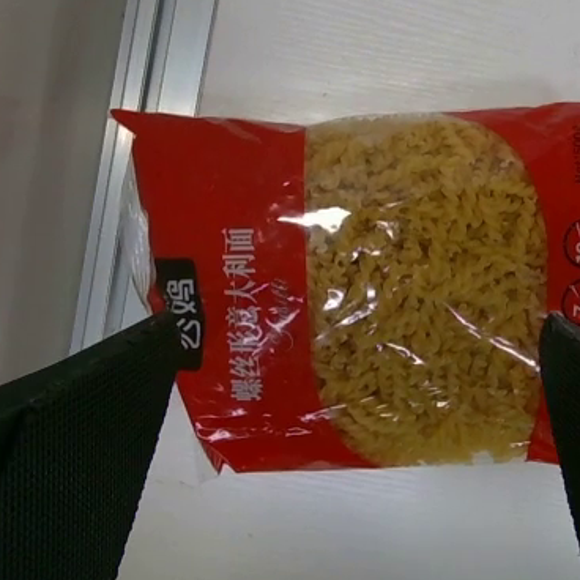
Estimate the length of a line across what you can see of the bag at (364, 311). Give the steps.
True size ≈ 15.7 cm
Opposite edges: (361, 117), (367, 467)
Size in pixels = sqrt((367 - 361)^2 + (467 - 117)^2) = 350 px
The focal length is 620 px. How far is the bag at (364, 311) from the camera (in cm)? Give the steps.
Distance = focal length * true size / size in pixels = 620 * 15.7 / 350 = 27.8 cm
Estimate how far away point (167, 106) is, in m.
0.30
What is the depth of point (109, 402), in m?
0.11
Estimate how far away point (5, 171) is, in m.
0.30
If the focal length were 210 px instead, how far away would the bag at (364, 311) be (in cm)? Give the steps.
Distance = focal length * true size / size in pixels = 210 * 15.7 / 350 = 9.4 cm
